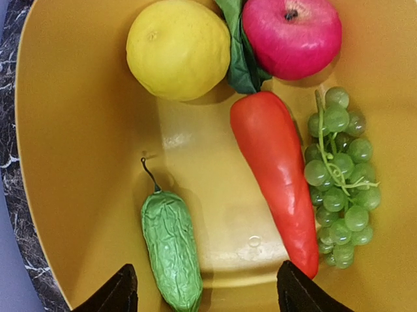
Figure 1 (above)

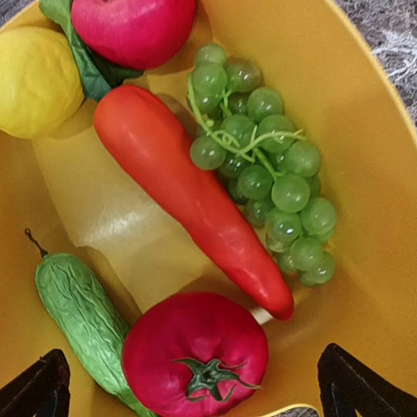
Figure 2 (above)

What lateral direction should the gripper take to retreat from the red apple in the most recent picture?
right

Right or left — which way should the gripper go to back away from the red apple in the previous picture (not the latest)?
left

